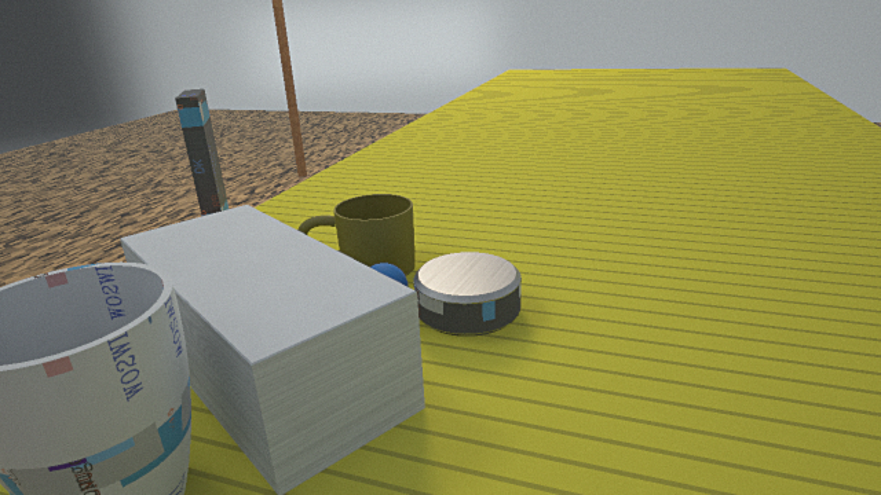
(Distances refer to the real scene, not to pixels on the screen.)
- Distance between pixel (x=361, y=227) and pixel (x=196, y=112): 8.1 inches
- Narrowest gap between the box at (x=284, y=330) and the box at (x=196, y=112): 4.6 inches
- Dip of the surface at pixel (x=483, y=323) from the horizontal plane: 90°
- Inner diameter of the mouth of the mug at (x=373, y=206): 2.7 inches
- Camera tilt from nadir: 66°
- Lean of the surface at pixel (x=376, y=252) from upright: 2°
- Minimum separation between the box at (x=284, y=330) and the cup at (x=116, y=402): 0.5 inches
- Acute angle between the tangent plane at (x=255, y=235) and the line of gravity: 90°
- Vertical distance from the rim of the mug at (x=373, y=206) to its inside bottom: 2.3 inches
